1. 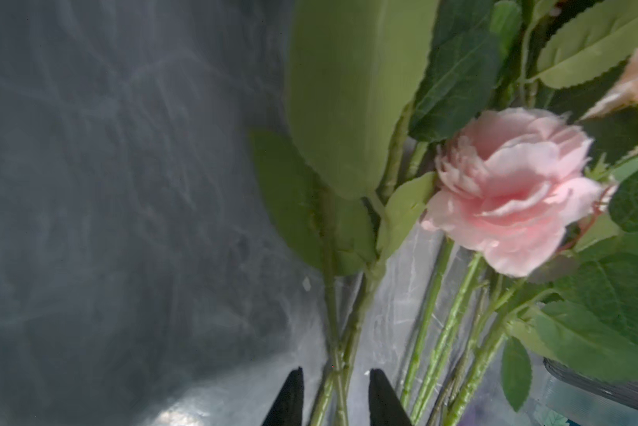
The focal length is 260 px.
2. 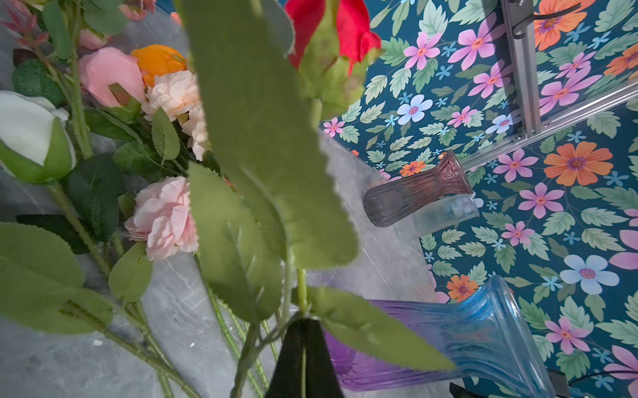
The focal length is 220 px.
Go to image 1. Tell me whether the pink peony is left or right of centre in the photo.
right
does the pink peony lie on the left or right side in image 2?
left
